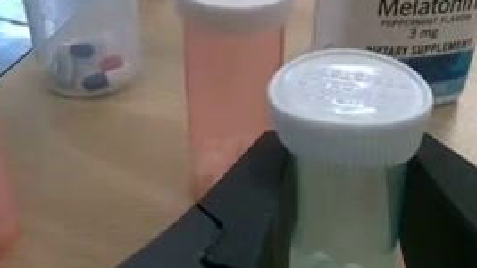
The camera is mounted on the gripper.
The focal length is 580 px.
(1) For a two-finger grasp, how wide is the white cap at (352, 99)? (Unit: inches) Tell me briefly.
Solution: A grasp on the white cap at (352, 99) requires a jaw opening of about 1.0 in.
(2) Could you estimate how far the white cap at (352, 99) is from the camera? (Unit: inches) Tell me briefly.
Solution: Measured from the camera, the white cap at (352, 99) is 3.7 in away.
